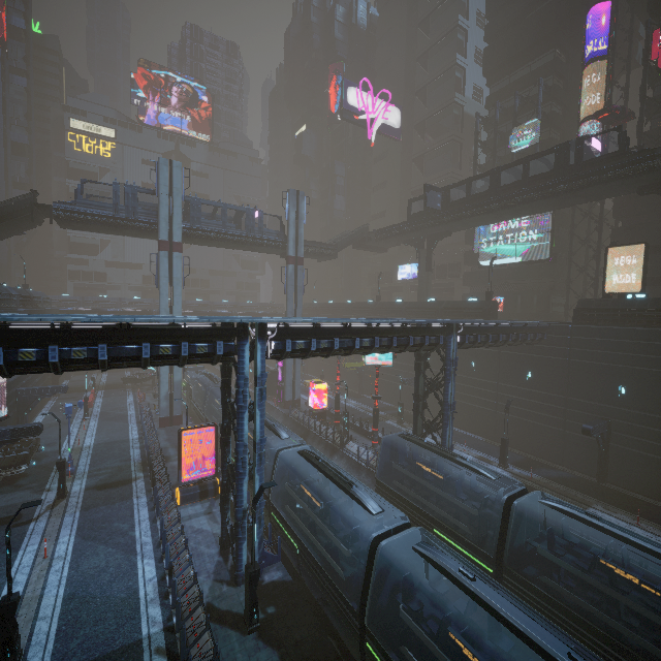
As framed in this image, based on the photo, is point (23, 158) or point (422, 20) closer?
point (422, 20)

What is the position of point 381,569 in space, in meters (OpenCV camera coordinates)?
(1.72, 8.05, 11.12)

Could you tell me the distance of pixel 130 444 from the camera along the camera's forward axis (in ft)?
98.4

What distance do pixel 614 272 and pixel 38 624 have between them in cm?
4814

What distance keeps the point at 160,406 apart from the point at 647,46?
188ft

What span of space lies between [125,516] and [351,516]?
1428 cm

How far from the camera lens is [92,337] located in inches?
447

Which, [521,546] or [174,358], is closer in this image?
[174,358]

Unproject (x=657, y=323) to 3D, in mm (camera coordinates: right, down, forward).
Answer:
(22903, -470, 23156)

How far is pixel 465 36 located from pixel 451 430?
66.3 meters

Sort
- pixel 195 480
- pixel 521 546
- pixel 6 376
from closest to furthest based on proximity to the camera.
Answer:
pixel 6 376 → pixel 521 546 → pixel 195 480

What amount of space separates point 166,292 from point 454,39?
6154 centimetres

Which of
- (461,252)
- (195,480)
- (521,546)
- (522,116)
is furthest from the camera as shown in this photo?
(461,252)

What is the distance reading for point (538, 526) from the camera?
15.1m

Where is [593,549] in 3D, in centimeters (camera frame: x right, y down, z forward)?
(1025, 855, 1288)

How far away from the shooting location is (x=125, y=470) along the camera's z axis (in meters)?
25.3

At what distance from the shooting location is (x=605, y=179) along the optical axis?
25.9 meters

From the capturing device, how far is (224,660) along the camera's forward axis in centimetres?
1182

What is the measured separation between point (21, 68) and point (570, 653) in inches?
4544

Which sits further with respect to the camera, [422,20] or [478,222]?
[422,20]

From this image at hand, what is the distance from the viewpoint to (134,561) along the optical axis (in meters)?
16.3

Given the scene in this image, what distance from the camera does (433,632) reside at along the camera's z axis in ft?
30.5

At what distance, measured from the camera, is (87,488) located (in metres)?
22.7
